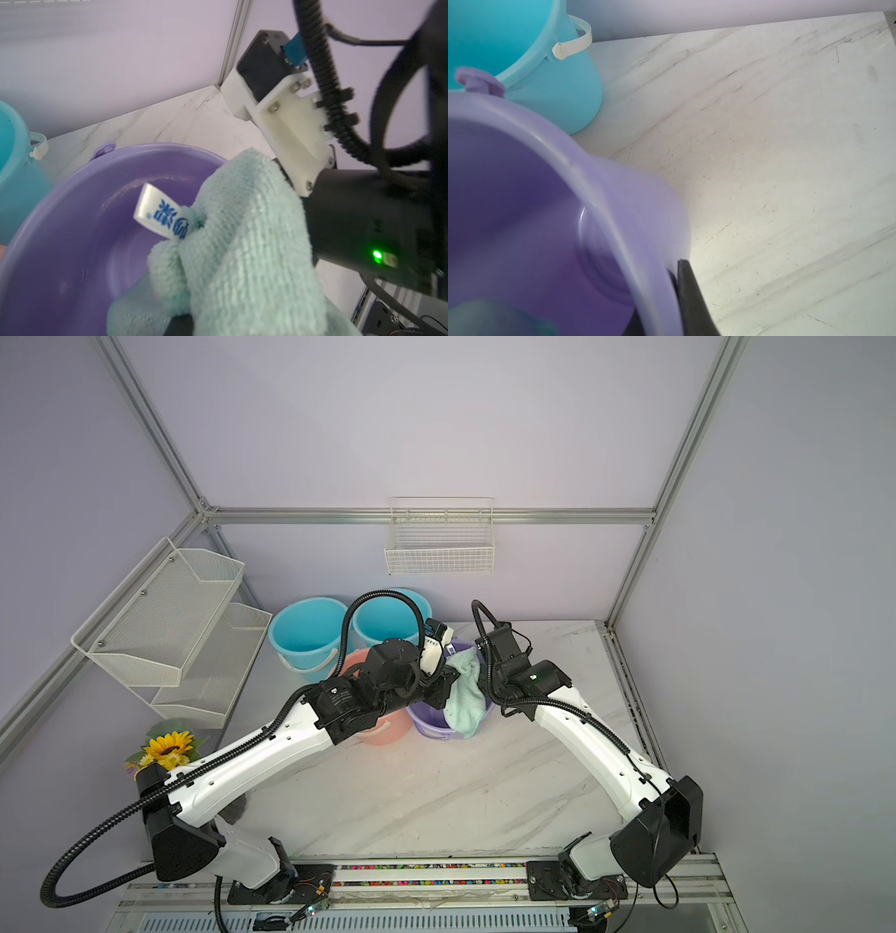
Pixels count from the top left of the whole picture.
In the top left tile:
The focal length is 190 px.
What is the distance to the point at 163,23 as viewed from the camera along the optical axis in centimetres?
46.2

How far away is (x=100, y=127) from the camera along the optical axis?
487 mm

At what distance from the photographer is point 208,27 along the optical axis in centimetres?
56.9

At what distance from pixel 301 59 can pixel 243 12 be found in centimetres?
65.2

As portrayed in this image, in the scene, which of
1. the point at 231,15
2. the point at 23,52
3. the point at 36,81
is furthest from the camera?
the point at 231,15

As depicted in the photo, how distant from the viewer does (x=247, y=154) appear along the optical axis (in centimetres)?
7.9

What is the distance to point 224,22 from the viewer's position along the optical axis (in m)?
0.599

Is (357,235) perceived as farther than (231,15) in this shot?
No

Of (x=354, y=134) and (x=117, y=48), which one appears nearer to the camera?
(x=354, y=134)

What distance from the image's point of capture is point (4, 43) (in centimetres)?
29.1

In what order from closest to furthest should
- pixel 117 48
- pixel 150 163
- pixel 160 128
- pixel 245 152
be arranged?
pixel 245 152 → pixel 150 163 → pixel 117 48 → pixel 160 128

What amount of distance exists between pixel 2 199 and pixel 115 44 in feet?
1.188

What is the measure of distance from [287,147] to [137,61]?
1.671ft

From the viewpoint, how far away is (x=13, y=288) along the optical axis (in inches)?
4.59

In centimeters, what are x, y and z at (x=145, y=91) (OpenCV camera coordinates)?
(-23.7, -21.7, 55.2)

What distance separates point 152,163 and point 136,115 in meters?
0.437

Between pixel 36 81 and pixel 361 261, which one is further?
pixel 36 81

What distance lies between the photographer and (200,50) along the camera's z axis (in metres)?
0.604

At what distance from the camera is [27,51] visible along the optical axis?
31.7 centimetres

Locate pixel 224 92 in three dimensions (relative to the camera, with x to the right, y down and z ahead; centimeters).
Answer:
(0.0, -5.3, 14.1)

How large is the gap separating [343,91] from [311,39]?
30 mm

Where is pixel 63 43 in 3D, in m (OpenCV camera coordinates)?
(-0.316, -0.229, 0.347)

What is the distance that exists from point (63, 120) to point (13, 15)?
0.206 metres
